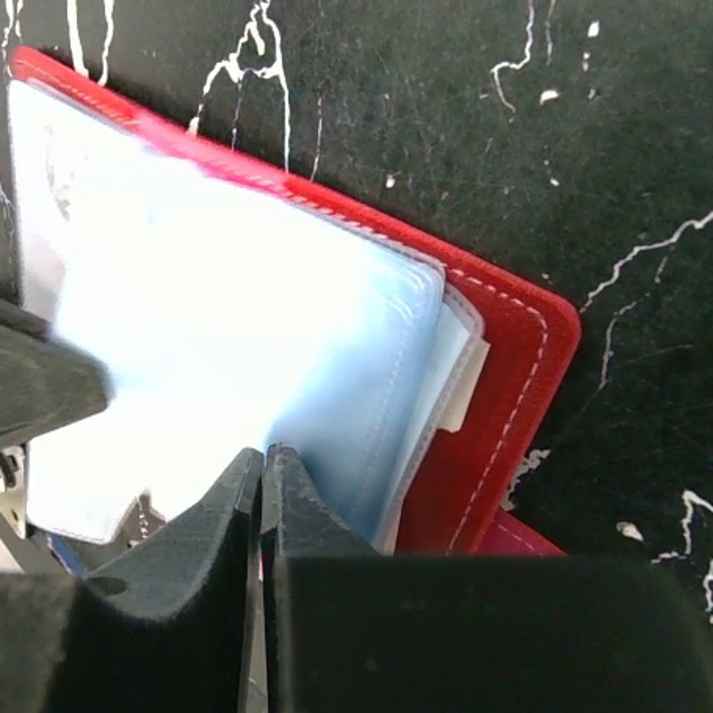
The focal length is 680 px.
What's the spacing between the jaw tips and the red card holder at 469,466?
a. 21 millimetres b. 51 millimetres c. 33 millimetres d. 79 millimetres
b
